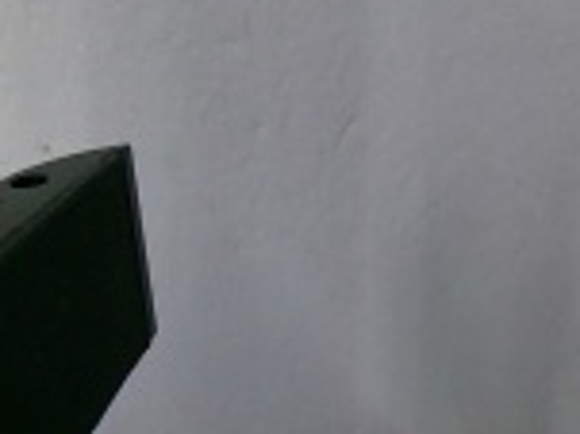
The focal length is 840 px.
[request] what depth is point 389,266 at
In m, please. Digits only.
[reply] 0.215
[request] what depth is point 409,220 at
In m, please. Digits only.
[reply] 0.209
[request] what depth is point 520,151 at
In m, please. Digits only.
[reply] 0.197
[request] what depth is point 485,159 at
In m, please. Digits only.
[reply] 0.200
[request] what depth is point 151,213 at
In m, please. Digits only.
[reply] 0.223
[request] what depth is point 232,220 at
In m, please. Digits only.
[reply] 0.220
